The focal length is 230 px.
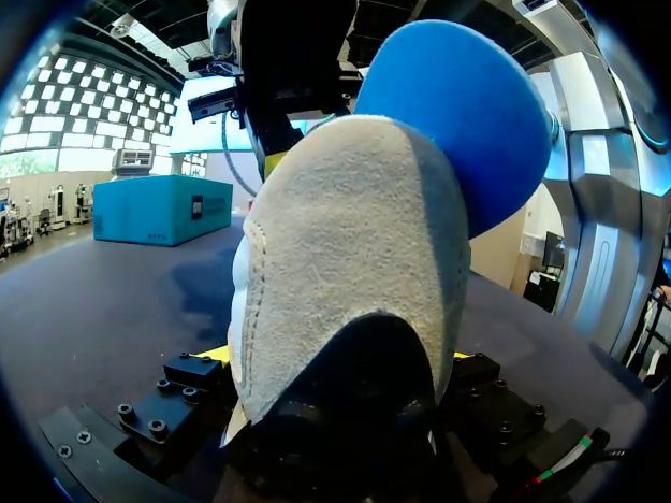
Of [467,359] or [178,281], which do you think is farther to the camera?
[178,281]

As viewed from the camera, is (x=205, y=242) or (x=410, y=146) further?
(x=205, y=242)

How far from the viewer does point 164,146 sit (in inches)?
95.77

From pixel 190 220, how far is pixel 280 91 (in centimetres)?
42.2

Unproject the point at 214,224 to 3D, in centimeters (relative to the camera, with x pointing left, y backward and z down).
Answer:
(33.4, -56.1, -7.7)

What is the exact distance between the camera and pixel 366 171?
2.13 inches

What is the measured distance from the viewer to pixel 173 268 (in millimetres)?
262

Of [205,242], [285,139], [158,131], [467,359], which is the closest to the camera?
[467,359]

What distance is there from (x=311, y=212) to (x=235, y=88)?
109mm

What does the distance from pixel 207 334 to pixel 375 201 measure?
15.8 cm

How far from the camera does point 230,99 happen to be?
10.1 cm

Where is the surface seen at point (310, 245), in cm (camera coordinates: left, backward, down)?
(0.6, -5.5, -0.1)

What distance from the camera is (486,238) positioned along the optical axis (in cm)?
220.3

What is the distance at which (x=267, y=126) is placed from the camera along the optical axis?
0.347ft

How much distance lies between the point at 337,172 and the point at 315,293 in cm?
3.0

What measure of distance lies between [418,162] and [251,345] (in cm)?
6.6

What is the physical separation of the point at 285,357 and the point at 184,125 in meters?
1.870

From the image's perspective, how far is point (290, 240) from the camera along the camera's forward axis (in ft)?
0.182

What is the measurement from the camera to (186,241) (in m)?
0.410

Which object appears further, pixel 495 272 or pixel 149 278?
pixel 495 272

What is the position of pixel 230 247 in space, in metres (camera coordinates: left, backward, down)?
(0.207, -0.413, -0.008)

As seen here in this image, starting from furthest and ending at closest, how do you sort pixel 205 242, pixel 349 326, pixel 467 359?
pixel 205 242, pixel 467 359, pixel 349 326

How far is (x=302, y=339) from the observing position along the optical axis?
0.173 ft
